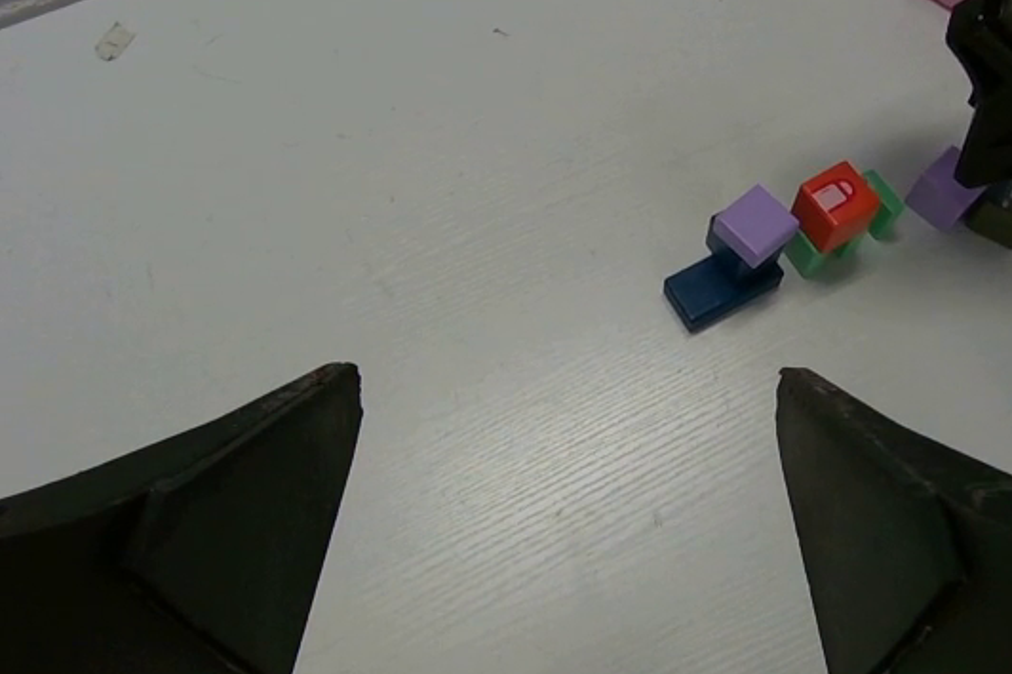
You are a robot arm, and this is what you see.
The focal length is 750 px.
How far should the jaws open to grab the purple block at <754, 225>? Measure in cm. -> It measures about 3.3 centimetres.
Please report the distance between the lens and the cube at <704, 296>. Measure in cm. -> It's roughly 40.0 centimetres from the lens.
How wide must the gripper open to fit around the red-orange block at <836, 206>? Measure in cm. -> Something like 3.9 centimetres.
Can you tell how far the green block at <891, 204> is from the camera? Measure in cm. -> Approximately 40.2 centimetres.
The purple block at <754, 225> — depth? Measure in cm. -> Roughly 36.5 centimetres from the viewpoint.
